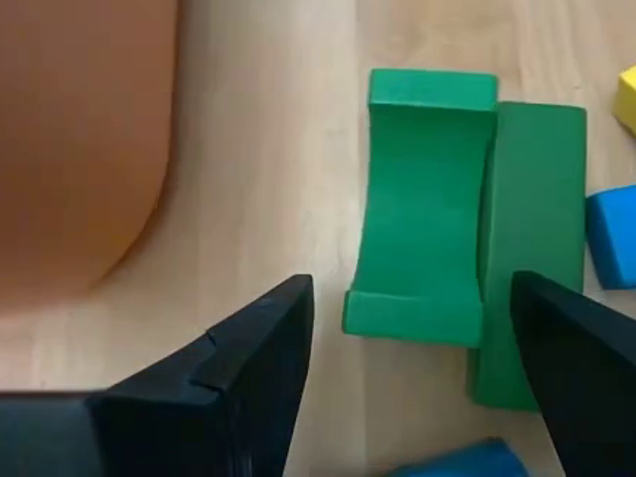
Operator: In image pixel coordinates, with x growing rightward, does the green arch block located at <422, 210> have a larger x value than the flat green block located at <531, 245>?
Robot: no
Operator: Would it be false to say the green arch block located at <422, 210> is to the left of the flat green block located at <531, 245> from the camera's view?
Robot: no
